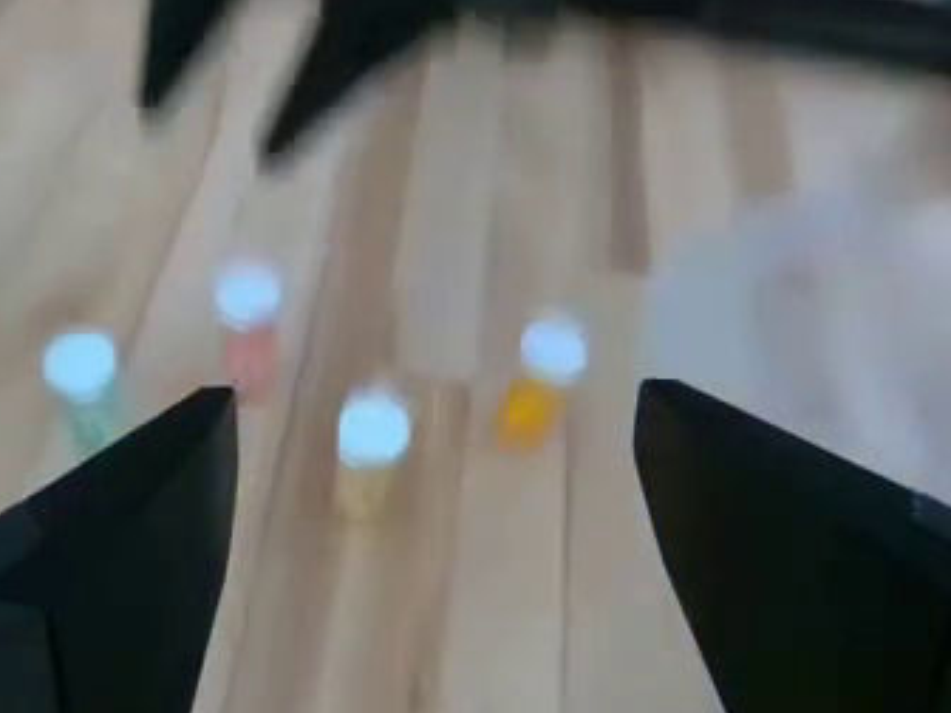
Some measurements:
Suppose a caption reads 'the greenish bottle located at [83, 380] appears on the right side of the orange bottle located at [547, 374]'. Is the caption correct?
no

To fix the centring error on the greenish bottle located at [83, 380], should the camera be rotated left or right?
left

